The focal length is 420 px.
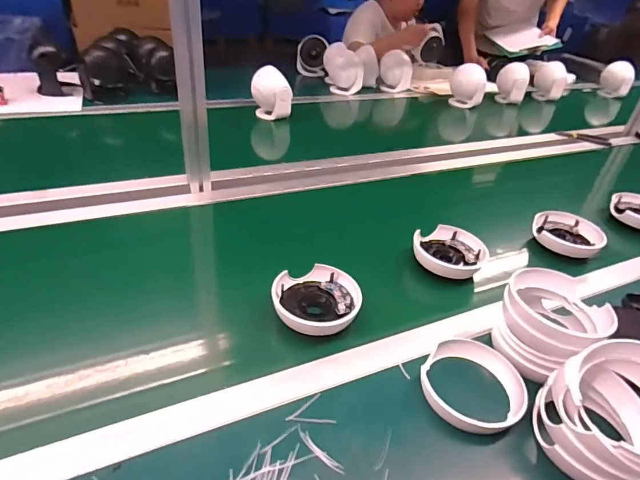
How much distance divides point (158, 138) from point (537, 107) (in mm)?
1431

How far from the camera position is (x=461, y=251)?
704 millimetres

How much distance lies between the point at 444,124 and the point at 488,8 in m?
0.85

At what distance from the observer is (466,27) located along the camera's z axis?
2.00 metres

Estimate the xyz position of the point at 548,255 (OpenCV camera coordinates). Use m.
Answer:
(0.420, 0.028, 0.767)

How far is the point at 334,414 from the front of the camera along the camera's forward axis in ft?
1.49

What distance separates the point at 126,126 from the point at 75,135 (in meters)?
0.15

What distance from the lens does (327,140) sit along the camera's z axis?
1.82m

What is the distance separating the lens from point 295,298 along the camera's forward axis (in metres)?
0.58

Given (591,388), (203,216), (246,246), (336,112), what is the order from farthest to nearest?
1. (336,112)
2. (246,246)
3. (203,216)
4. (591,388)

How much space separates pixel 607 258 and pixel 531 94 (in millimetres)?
993

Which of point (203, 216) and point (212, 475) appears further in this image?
point (203, 216)

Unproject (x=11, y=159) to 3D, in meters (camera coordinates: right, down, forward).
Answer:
(-0.895, -0.234, 1.209)

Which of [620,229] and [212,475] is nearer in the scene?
[212,475]

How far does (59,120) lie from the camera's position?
49.25 inches

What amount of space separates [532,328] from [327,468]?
0.28 m

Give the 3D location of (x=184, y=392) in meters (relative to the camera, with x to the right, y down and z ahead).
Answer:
(-0.181, 0.204, 0.559)

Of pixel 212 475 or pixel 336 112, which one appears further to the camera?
pixel 336 112

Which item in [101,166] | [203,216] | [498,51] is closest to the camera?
[203,216]

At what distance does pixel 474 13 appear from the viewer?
6.434 feet

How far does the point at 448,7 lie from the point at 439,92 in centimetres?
79.2

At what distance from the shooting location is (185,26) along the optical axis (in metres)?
0.66

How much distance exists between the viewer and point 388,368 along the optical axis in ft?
1.69
